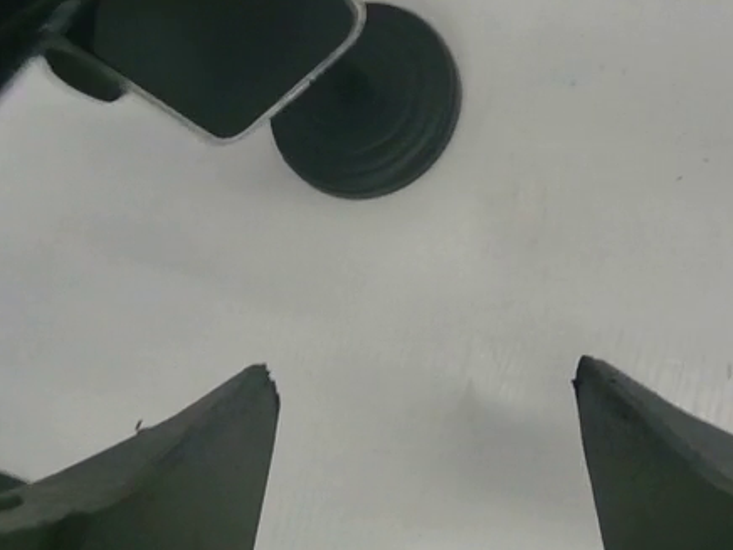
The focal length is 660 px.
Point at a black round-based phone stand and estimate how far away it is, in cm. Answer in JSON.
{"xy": [372, 123], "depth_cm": 36.1}
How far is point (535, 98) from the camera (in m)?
0.361
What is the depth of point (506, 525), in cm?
33.0
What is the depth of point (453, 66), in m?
0.367
